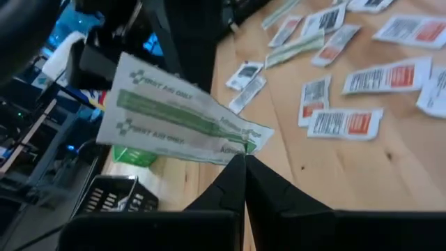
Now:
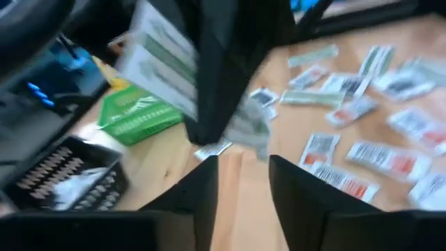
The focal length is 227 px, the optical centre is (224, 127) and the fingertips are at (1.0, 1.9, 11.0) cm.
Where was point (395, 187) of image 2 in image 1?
[400, 103]
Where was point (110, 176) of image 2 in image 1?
[136, 199]
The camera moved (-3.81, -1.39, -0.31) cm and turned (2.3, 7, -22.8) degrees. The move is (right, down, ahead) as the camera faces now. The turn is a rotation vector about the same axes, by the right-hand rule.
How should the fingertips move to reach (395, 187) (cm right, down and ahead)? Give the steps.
Same point in image 1: (400, 103)
Lens distortion: small
Corrected for the turn = (400, 103) rotated by (-2.3, -7, 22.8) degrees = (354, 173)
Shift in x = 354 - 395 = -41 px
Pixels from centre = 354 - 224 = 130 px
Depth = (focal length * move right - pixels from centre * move ahead) / shift = (227 * (-3.81) - 130 * (-0.31)) / (-41) = (-864.87 - (-40.3)) / (-41) = -824.57 / (-41) = 20.1 cm
Right of the camera ~ 15.4 cm
Down from the camera ~ 5.4 cm
Offset = (right, down, depth) - fingertips = (15.4, 5.4, 20.1) - (1.0, 1.9, 11.0) = (14.4, 3.5, 9.1) cm
Would closing now pinch that exact spot? no
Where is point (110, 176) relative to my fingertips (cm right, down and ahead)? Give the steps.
Same point in image 1: (136, 199)
Lens distortion: small
Corrected for the turn = (136, 199) rotated by (-2.3, -7, 22.8) degrees = (77, 165)
Shift in x = 77 - 110 = -33 px
Pixels from centre = 77 - 224 = -147 px
Depth = (focal length * move right - pixels from centre * move ahead) / shift = (227 * (-3.81) - (-147) * (-0.31)) / (-33) = (-864.87 - 45.57) / (-33) = -910.44 / (-33) = 27.6 cm
Right of the camera = (x - centre x) * depth / focal length = (110 - 224) * 27.6 / 227 = -13.9 cm
Down from the camera = (y - centre y) * depth / focal length = (176 - 127) * 27.6 / 227 = 6.0 cm
Offset = (right, down, depth) - fingertips = (-13.9, 6.0, 27.6) - (1.0, 1.9, 11.0) = (-14.9, 4.1, 16.6) cm
Would closing now pinch that exact spot? no
